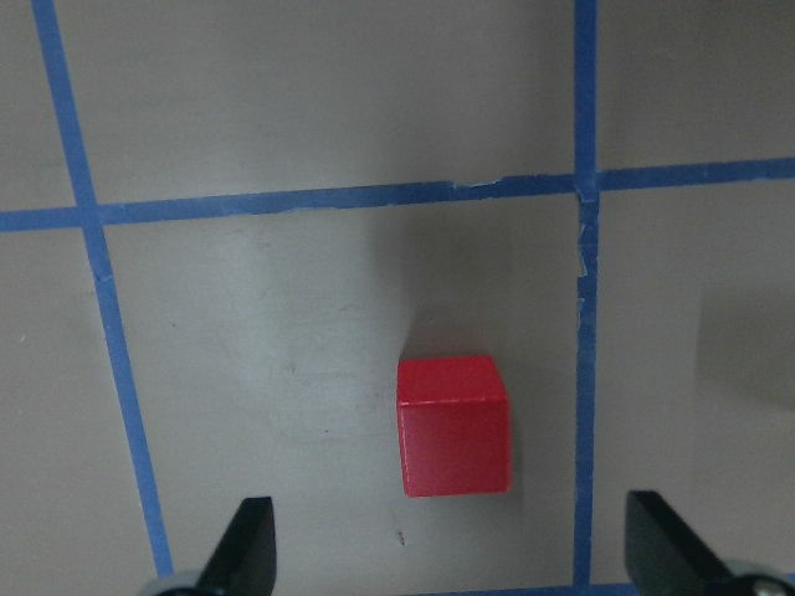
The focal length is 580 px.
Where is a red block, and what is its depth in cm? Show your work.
Pixel: (454, 412)
Opposite edges: (450, 357), (457, 494)
Size in pixels = sqrt((457 - 450)**2 + (494 - 357)**2) = 137 px
Real size ~ 6.4 cm
Distance from the camera = focal length * real size / size in pixels = 580 * 6.4 / 137 = 27.1 cm
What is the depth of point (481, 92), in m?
0.250
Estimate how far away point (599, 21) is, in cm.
24.2
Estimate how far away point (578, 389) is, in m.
0.296
